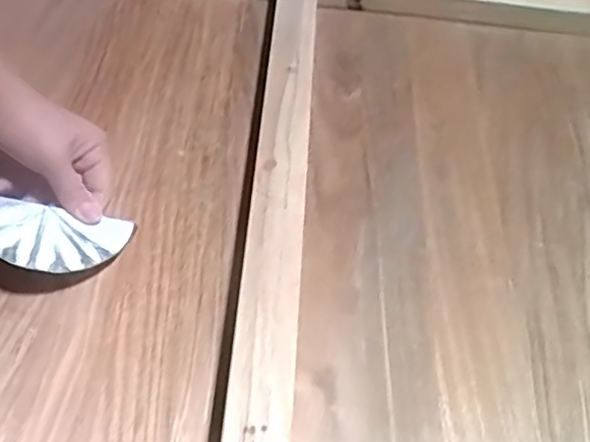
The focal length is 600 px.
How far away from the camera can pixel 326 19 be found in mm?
660

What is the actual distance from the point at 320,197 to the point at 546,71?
31.3 centimetres

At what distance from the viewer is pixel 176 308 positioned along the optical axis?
43.2 centimetres

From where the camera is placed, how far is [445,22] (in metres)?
0.643

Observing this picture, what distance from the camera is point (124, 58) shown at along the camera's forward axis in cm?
59.3

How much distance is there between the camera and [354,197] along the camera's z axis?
0.499 meters

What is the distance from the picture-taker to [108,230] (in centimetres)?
45.1

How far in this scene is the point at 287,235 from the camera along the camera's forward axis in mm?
444

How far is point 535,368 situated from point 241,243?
0.771 feet

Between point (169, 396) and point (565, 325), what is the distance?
295 millimetres

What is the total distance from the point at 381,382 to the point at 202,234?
0.584 feet

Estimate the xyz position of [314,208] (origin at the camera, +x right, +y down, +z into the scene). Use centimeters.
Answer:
(1.7, -1.0, 50.0)

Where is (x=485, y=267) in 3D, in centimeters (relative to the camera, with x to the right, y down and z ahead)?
(14.9, 3.7, 46.7)

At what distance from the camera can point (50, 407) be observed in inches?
15.24

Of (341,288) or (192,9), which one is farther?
(192,9)

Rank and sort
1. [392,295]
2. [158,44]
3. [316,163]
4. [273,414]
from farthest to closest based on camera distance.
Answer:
[158,44], [316,163], [392,295], [273,414]

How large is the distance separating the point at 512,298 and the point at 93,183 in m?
0.336

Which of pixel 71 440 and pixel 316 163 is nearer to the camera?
pixel 71 440

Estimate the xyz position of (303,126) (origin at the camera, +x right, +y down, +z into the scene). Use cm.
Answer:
(0.7, -7.7, 48.4)

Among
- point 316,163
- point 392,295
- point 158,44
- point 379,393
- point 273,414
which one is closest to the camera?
point 273,414

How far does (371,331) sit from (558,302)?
0.500ft

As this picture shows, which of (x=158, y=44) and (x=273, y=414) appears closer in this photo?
(x=273, y=414)

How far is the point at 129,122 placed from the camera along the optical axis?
0.550 metres
